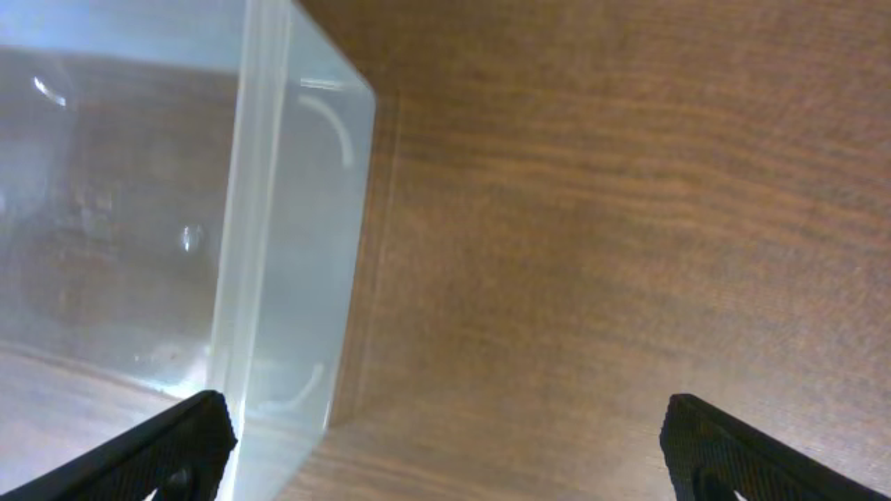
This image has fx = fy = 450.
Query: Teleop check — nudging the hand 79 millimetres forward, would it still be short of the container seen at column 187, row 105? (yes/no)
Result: yes
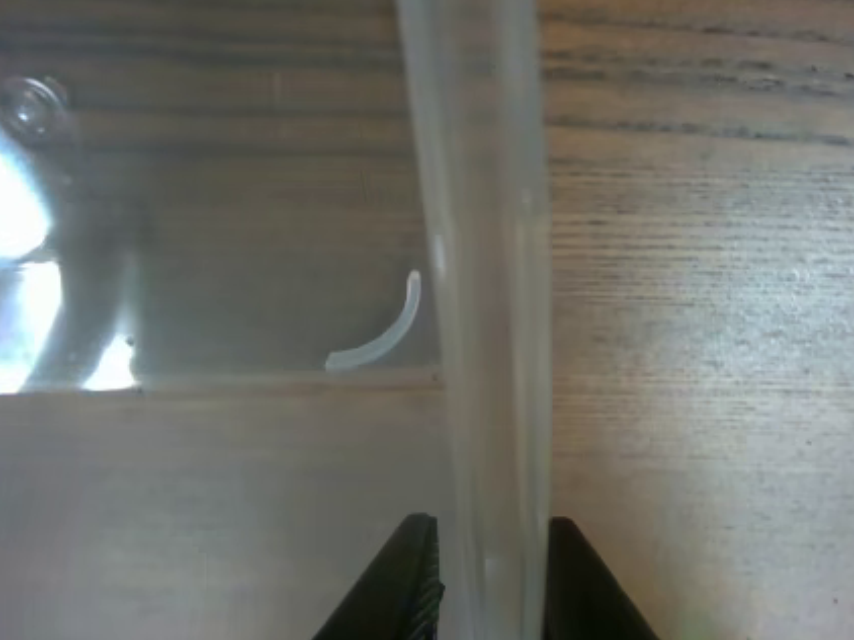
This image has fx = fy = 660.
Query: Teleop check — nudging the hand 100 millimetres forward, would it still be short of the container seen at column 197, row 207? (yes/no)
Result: no
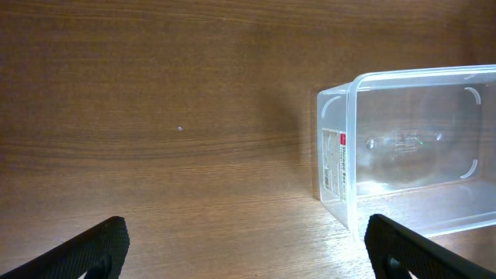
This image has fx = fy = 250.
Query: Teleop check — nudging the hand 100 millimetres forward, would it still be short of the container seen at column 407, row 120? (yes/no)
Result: yes
